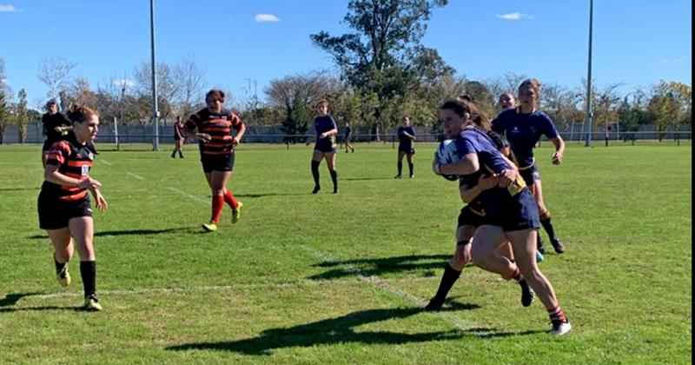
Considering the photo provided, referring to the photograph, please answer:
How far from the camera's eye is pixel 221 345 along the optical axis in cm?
473

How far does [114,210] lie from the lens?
12.0 m

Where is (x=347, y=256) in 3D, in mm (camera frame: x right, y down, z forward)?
(5, 866, 7828)

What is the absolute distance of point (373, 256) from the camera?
784 cm

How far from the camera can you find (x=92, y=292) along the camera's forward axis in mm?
5605

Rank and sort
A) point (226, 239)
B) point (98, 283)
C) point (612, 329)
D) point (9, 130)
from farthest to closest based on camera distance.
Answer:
point (9, 130) → point (226, 239) → point (98, 283) → point (612, 329)

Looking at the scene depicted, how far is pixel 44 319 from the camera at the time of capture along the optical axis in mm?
5309

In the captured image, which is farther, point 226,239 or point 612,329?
point 226,239

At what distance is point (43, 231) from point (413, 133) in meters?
13.0

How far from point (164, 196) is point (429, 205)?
18.4 feet

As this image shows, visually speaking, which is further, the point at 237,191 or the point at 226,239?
the point at 237,191

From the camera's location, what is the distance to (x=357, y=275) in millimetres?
6898

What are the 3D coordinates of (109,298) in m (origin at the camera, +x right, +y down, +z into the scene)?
(-2.12, 1.03, 5.95)

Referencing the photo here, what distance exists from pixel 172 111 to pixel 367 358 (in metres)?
75.0

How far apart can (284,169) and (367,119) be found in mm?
42095

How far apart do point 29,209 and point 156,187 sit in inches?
179

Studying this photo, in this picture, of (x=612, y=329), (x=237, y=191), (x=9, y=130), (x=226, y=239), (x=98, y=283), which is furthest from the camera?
(x=9, y=130)

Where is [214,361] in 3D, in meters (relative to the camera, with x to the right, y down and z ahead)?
(-0.88, 1.18, 4.43)

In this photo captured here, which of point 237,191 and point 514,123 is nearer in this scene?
point 514,123

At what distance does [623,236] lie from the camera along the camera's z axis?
29.9ft

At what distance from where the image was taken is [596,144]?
171 feet

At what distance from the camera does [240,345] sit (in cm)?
474

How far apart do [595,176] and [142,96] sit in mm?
65772
